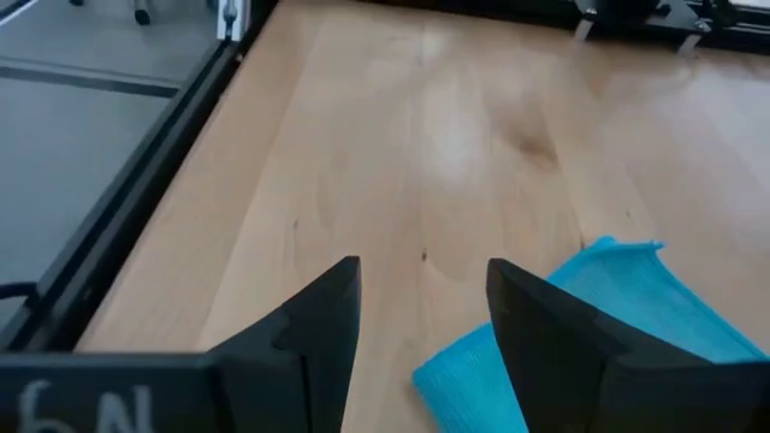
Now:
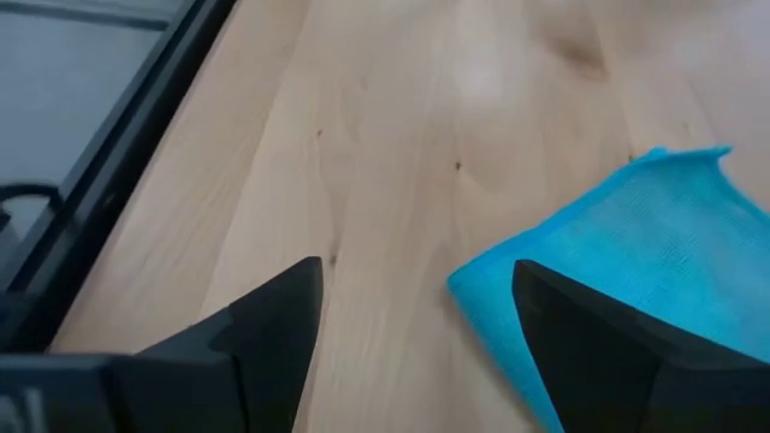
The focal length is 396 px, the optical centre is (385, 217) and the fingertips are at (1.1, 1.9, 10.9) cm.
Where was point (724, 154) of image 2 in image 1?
[660, 248]
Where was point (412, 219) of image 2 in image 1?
[380, 312]
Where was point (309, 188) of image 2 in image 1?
[284, 280]
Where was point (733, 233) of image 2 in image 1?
[677, 323]
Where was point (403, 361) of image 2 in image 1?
out of view
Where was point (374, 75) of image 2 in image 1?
[348, 163]
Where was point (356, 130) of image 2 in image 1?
[330, 219]
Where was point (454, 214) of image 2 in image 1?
[420, 307]
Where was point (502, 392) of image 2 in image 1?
out of view
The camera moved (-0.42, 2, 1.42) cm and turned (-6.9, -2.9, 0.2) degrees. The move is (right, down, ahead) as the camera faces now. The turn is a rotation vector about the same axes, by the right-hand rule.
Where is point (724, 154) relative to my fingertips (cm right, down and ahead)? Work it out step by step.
In image 1: (660, 248)
Lens distortion: small
Corrected for the turn = (660, 248) rotated by (6.9, 2.9, -0.2) degrees = (690, 199)
Shift in y = 199 − 154 = 45 px
Pixels from centre = 199 − 217 = -18 px
Depth = (focal length × move down − pixels from centre × move ahead) / shift = (396 × 2 − (-18) × 1.42) / 45 = (792 − (-25.56)) / 45 = 817.56 / 45 = 18.2 cm
Right of the camera ≈ 15.9 cm
Down from the camera ≈ -2.9 cm
Offset = (right, down, depth) − fingertips = (15.9, -2.9, 18.2) − (1.1, 1.9, 10.9) = (14.8, -4.8, 7.3) cm
If I closed now, would that point be between the fingertips? no
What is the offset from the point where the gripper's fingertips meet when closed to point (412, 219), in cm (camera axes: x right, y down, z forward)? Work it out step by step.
In image 1: (380, 312)
Lens distortion: small
Corrected for the turn = (380, 312) rotated by (6.9, 2.9, -0.2) degrees = (400, 263)
Shift in y = 263 − 219 = 44 px
Pixels from centre = 263 − 217 = 46 px
Depth = (focal length × move down − pixels from centre × move ahead) / shift = (396 × 2 − 46 × 1.42) / 44 = (792 − 65.32) / 44 = 726.68 / 44 = 16.5 cm
Right of the camera = (x − centre x) × depth / focal length = (412 − 385) × 16.5 / 396 = 1.1 cm
Down from the camera = (y − centre y) × depth / focal length = (219 − 217) × 16.5 / 396 = 0.1 cm
Offset = (right, down, depth) − fingertips = (1.1, 0.1, 16.5) − (1.1, 1.9, 10.9) = (0.0, -1.8, 5.6) cm
If I closed now, would that point be between the fingertips? no
